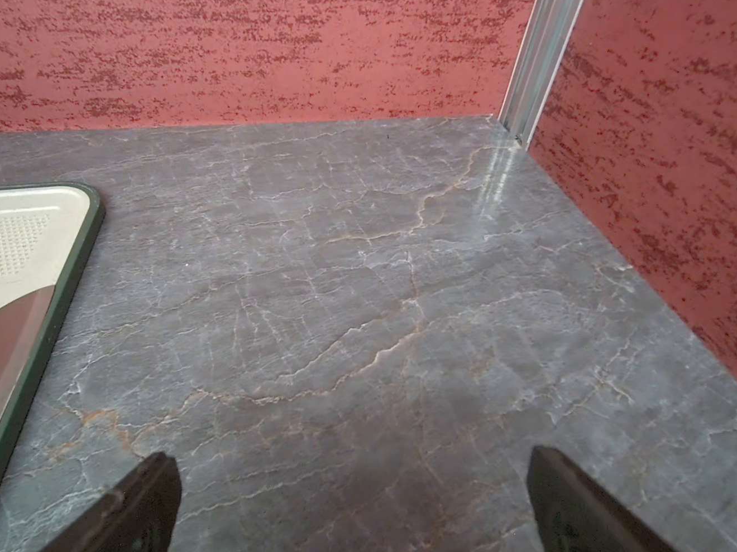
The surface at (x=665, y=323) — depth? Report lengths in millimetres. Around 256 mm.
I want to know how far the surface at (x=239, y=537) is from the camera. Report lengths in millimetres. Depth: 158 mm.
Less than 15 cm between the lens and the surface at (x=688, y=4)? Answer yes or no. No
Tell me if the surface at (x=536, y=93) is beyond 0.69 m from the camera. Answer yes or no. No
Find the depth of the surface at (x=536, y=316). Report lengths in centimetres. The surface at (x=536, y=316) sits about 25.1 cm away.
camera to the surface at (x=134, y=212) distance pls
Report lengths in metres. It's about 0.288 m away.
